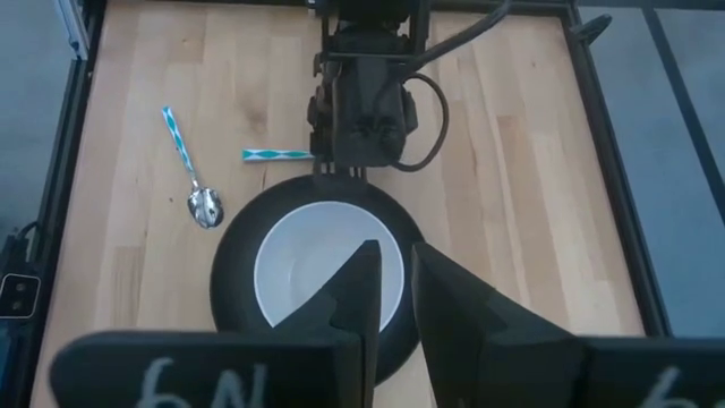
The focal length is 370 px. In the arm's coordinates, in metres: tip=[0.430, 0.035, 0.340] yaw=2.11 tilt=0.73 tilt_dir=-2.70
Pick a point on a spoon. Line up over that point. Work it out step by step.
Spoon: at (205, 203)
Spot straight below the gripper: (347, 325)
Offset right in the picture ≈ -0.179 m
Offset up in the picture ≈ 0.142 m
Picture right, in the arm's axes = (cos(yaw), sin(yaw)) = (cos(2.11), sin(2.11)) = (-0.513, 0.858)
Picture up, in the arm's axes = (-sin(yaw), cos(yaw)) = (-0.858, -0.513)
Move = offset right · picture right + offset up · picture up = -0.179 · (-0.513, 0.858) + 0.142 · (-0.858, -0.513) = (-0.030, -0.226) m
Goal = tip + move = (0.430, 0.035) + (-0.030, -0.226) = (0.400, -0.191) m
Distance to move = √((-0.030)² + (-0.226)²) = 0.228 m
Lined up to begin with (within 0.02 m)? 0.228 ≥ 0.02, so no
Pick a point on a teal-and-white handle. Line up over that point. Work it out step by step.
Teal-and-white handle: at (253, 154)
Spot straight below the gripper: (347, 325)
Offset right in the picture ≈ -0.128 m
Offset up in the picture ≈ 0.211 m
Picture right, in the arm's axes = (cos(yaw), sin(yaw)) = (cos(2.11), sin(2.11)) = (-0.513, 0.858)
Picture up, in the arm's axes = (-sin(yaw), cos(yaw)) = (-0.858, -0.513)
Move = offset right · picture right + offset up · picture up = -0.128 · (-0.513, 0.858) + 0.211 · (-0.858, -0.513) = (-0.115, -0.218) m
Goal = tip + move = (0.430, 0.035) + (-0.115, -0.218) = (0.315, -0.183) m
Distance to move = √((-0.115)² + (-0.218)²) = 0.246 m
Lined up to begin with (within 0.02 m)? 0.246 ≥ 0.02, so no
